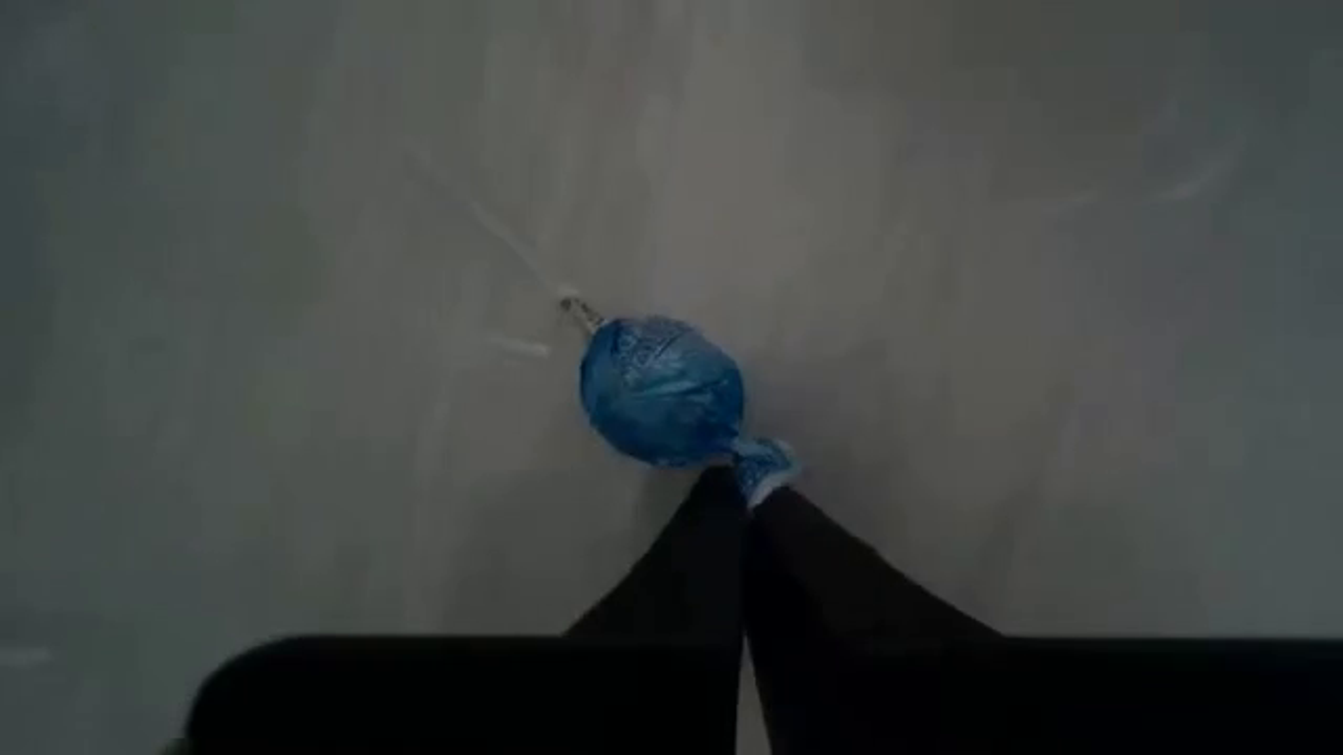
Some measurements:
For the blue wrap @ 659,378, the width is 25 mm.
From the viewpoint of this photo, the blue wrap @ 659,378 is 102 mm away.
